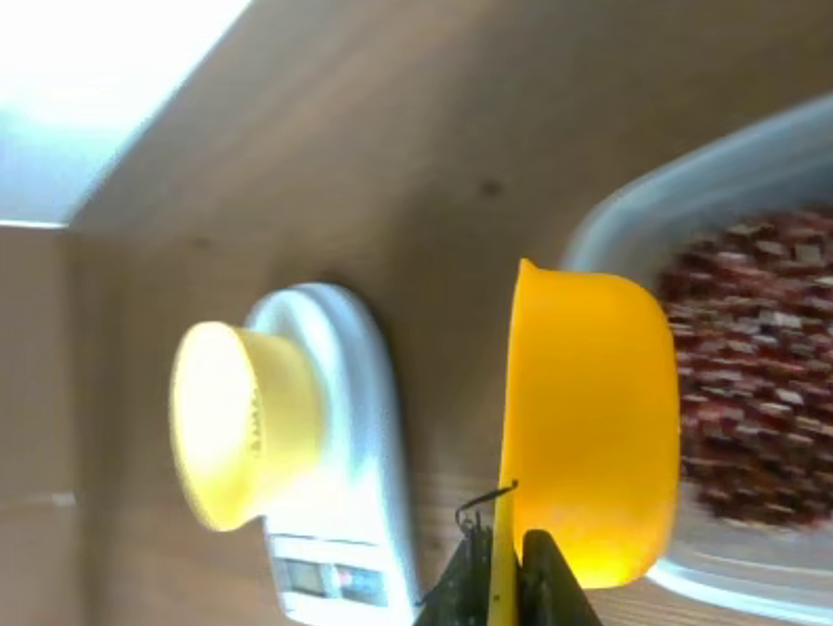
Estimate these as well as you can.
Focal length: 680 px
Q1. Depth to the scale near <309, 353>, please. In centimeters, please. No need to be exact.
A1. Around 40 cm.

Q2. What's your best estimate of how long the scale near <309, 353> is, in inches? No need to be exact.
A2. Around 9 in long.

